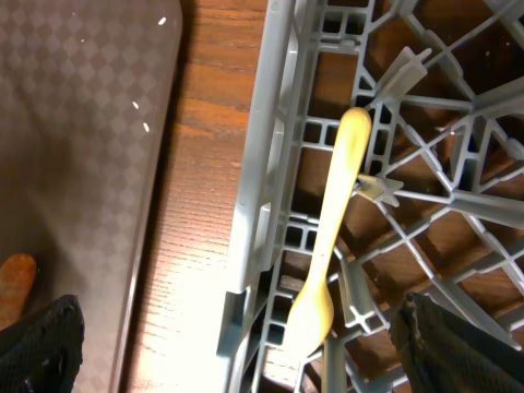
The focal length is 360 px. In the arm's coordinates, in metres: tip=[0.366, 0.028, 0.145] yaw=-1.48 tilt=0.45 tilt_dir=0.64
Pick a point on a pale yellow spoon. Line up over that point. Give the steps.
Pale yellow spoon: pixel (310, 317)
Going straight down, the gripper lands at: (282, 246)
Offset right in the image ≈ 0.017 m
Offset up in the image ≈ -0.043 m
Image right, in the arm's axes = (cos(yaw), sin(yaw)) = (cos(-1.48), sin(-1.48)) = (0.091, -0.996)
Image up, in the arm's axes = (-sin(yaw), cos(yaw)) = (0.996, 0.091)
Move = offset right × image right + offset up × image up = 0.017 × (0.091, -0.996) + (-0.043) × (0.996, 0.091) = (-0.041, -0.021) m
Goal = tip + move = (0.366, 0.028) + (-0.041, -0.021) = (0.325, 0.007) m
Length of the move = √((-0.041)² + (-0.021)²) = 0.046 m
Lined up before the move (within 0.02 m)? 0.046 ≥ 0.02, so no
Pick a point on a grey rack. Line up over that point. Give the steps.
Grey rack: pixel (296, 37)
Going straight down, the gripper lands at: (282, 246)
Offset right in the image ≈ 0.010 m
Offset up in the image ≈ 0.099 m
Image right, in the arm's axes = (cos(yaw), sin(yaw)) = (cos(-1.48), sin(-1.48)) = (0.091, -0.996)
Image up, in the arm's axes = (-sin(yaw), cos(yaw)) = (0.996, 0.091)
Move = offset right × image right + offset up × image up = 0.010 × (0.091, -0.996) + 0.099 × (0.996, 0.091) = (0.100, -0.001) m
Goal = tip + move = (0.366, 0.028) + (0.100, -0.001) = (0.466, 0.027) m
Length of the move = √(0.100² + (-0.001)²) = 0.100 m
Lined up before the move (within 0.02 m)? 0.100 ≥ 0.02, so no
